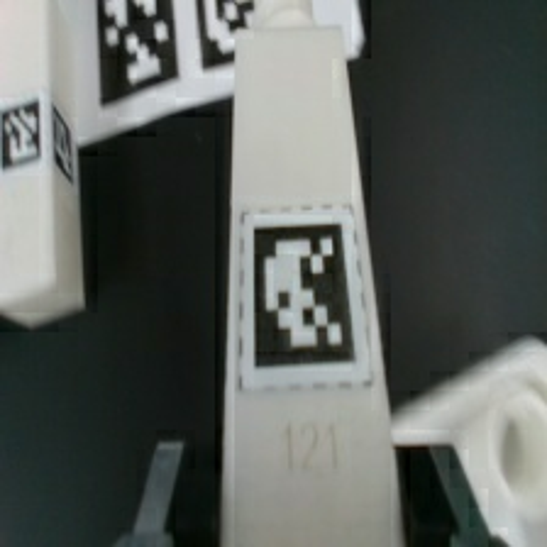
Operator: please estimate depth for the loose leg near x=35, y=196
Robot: 0.194 metres
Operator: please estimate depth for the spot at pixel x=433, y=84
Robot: 0.235 metres
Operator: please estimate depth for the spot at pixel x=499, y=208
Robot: 0.224 metres
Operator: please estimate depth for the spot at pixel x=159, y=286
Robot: 0.217 metres
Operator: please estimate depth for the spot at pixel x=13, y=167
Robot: 0.196 metres
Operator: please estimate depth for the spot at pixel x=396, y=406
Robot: 0.208 metres
